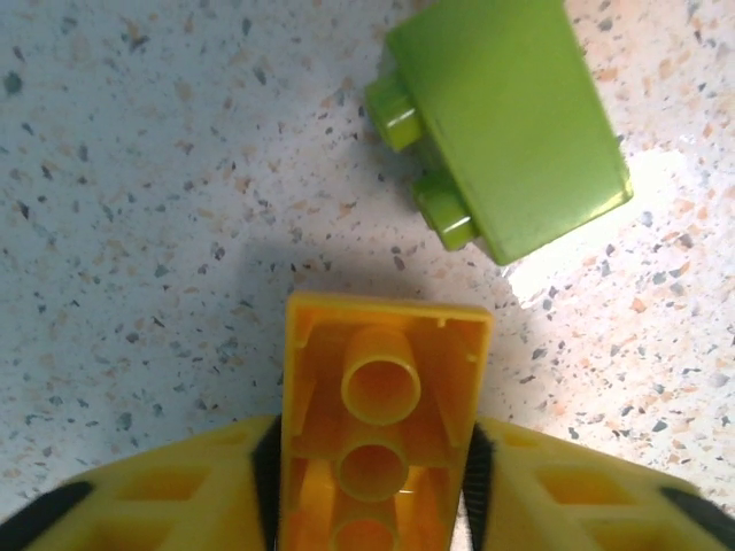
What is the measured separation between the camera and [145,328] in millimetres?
93

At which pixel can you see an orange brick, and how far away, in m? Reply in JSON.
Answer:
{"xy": [380, 344], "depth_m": 0.075}

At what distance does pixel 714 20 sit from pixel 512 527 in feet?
0.296

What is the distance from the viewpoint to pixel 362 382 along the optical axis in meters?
0.080

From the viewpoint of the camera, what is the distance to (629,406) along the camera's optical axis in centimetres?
9.8

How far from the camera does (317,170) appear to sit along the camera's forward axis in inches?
3.31

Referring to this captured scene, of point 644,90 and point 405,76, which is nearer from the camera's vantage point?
point 405,76

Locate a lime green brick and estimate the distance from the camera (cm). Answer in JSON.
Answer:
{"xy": [505, 126], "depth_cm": 5.2}

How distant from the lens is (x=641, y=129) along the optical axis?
0.082m

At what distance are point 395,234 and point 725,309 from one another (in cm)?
7.1

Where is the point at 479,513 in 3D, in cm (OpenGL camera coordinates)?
(1.9, -4.1, -7.6)

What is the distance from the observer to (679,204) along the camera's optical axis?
8.6 centimetres

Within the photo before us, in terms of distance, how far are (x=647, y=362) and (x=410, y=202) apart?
6.2cm

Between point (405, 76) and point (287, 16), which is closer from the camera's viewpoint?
point (405, 76)

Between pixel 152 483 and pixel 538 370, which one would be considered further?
pixel 538 370

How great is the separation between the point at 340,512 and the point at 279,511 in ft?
0.037

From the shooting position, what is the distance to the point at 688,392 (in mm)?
97

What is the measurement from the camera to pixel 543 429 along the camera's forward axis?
0.100m

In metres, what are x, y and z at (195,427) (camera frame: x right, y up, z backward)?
(-0.038, -0.034, -0.099)
